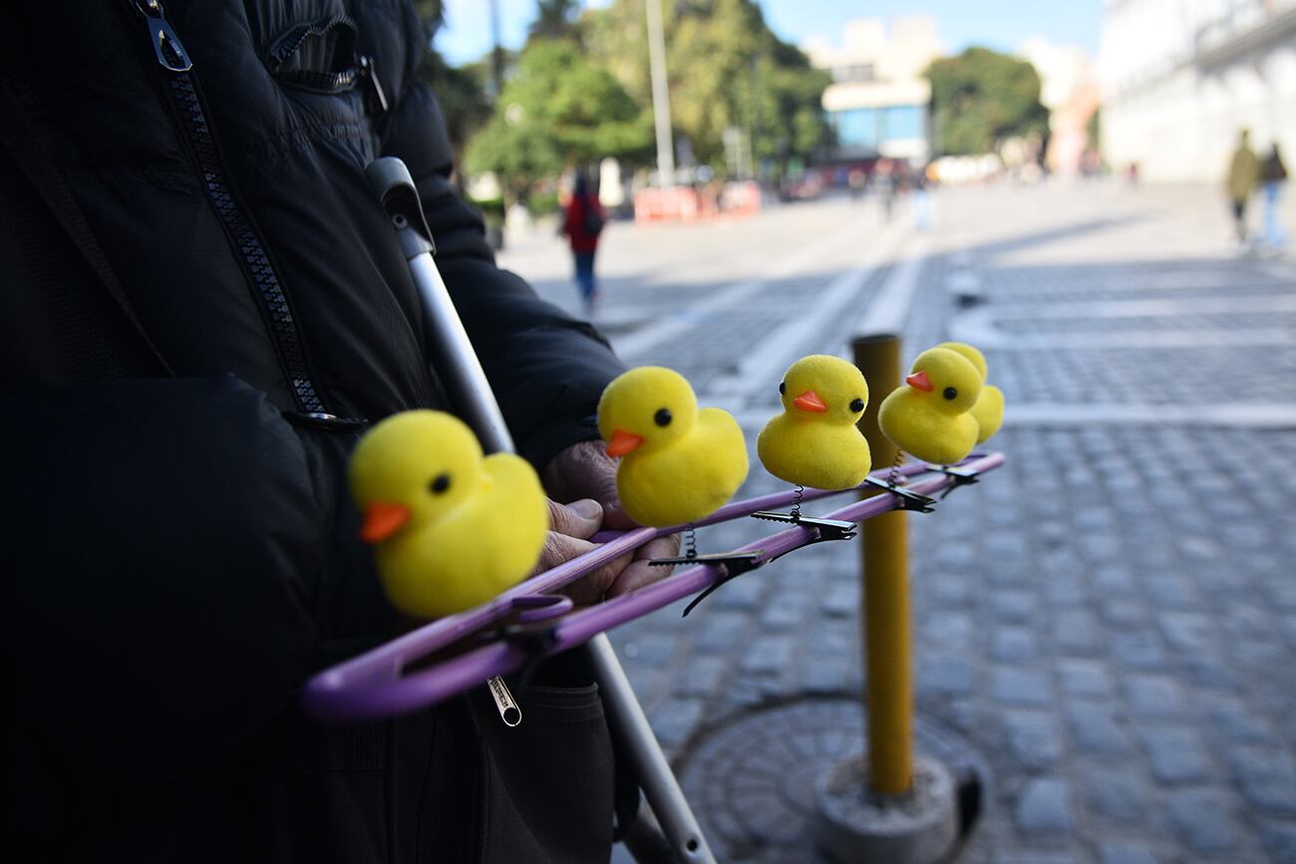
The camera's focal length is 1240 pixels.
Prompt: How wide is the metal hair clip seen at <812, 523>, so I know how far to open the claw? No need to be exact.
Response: 10 mm, roughly.

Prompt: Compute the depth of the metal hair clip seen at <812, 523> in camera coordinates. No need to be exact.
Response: 473 mm from the camera.

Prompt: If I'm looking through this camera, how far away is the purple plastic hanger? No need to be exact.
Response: About 423 mm.

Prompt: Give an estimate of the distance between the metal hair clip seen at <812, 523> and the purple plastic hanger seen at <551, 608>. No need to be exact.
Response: About 111 mm, straight-line.

